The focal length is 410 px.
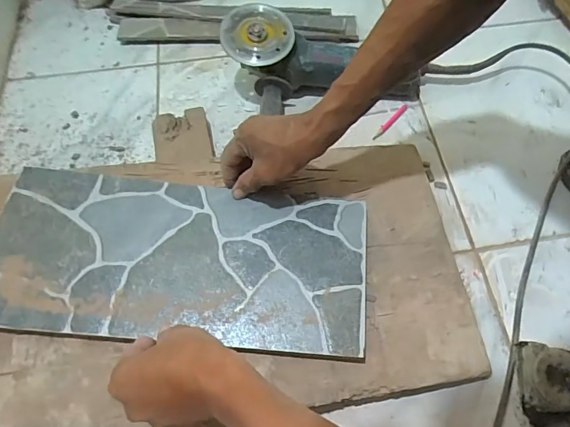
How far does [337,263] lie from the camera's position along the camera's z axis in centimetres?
44.9

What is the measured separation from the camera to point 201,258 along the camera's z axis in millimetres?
451

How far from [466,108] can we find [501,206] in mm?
174

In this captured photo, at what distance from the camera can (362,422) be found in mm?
424

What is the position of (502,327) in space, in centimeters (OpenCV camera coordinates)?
(25.5, 13.4, 45.7)

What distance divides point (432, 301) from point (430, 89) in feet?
1.115

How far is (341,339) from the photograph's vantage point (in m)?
0.408

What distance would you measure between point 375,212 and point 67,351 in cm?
35.9

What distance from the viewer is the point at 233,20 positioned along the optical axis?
58.1 centimetres

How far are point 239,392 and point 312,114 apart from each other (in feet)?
0.861

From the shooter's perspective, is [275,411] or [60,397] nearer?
[275,411]

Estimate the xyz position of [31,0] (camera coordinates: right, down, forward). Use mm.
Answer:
(-443, -375, 778)

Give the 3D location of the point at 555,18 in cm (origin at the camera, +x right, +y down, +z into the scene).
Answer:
(47.3, -34.1, 68.3)

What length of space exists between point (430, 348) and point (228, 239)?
0.249m

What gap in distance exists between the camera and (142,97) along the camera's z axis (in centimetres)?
65.5

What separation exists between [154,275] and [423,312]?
292 millimetres

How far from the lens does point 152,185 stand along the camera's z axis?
49.1cm

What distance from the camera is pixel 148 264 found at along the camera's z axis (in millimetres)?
446

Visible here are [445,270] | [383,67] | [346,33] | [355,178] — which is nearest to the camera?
[383,67]

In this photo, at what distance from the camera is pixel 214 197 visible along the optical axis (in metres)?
0.486

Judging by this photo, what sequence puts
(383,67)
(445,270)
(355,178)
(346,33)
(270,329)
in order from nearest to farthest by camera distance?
1. (383,67)
2. (270,329)
3. (445,270)
4. (355,178)
5. (346,33)

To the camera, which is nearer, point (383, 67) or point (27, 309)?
point (383, 67)

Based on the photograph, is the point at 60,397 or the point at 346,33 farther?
the point at 346,33
